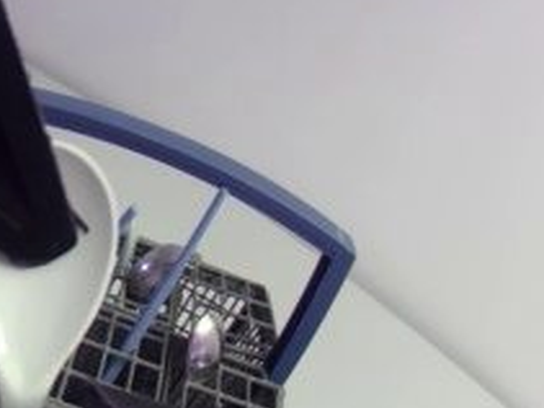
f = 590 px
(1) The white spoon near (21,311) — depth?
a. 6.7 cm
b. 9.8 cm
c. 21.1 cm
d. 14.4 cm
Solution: b.
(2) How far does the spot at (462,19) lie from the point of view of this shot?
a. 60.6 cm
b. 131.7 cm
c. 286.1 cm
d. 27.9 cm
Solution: a.
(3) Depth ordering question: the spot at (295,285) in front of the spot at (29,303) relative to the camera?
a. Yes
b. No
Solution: b.
